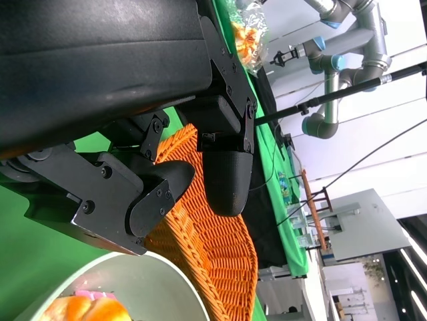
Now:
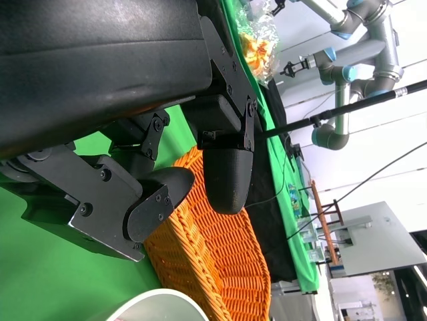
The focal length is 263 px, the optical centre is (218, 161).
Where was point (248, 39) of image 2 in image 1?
[236, 27]
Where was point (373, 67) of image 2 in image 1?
[362, 56]
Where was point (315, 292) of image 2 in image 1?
[305, 276]
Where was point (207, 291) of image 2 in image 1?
[193, 266]
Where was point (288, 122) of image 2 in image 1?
[277, 110]
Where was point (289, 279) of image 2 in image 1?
[280, 264]
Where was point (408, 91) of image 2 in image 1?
[392, 78]
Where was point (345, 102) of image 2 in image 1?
[333, 90]
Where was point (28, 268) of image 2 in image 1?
[16, 242]
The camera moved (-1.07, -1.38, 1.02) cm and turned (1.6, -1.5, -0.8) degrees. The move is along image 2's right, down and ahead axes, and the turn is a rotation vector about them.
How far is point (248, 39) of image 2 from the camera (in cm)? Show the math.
In image 1: (236, 27)
Lens distortion: small
Without the rotation = (236, 27) rotated by (-1.6, 1.5, 0.8) degrees = (244, 36)
Parallax in x = 244 − 248 = -4 px, too small to triangulate
Depth by eye ≈ 83.6 cm
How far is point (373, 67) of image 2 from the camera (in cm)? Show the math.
In image 1: (362, 56)
Lens distortion: small
Without the rotation = (362, 56) rotated by (-1.6, 1.5, 0.8) degrees = (371, 65)
Parallax in x = 371 − 373 = -2 px, too small to triangulate
Depth by eye ≈ 152.2 cm
